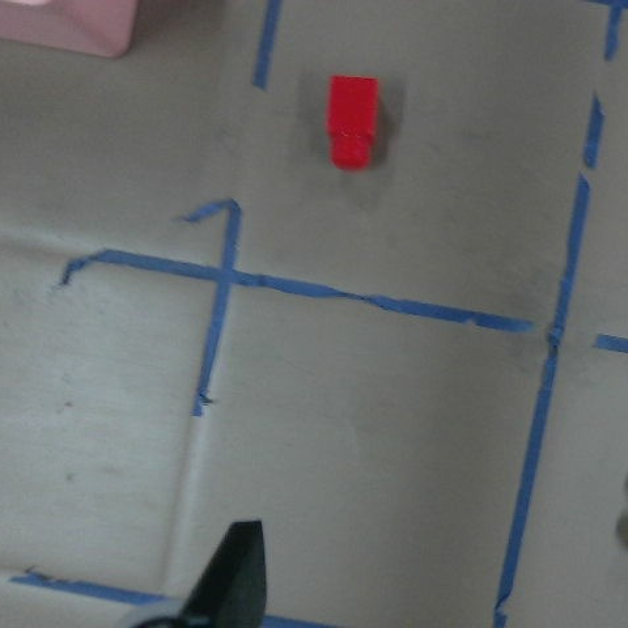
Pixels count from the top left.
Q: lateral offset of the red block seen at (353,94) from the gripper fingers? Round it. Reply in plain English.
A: Just about 4 cm to the left.
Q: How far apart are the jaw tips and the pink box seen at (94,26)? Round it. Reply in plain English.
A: I estimate 38 cm.
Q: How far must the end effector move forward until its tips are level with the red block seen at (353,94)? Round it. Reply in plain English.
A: 26 cm forward.
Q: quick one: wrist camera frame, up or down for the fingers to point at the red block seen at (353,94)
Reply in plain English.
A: Direction: up.
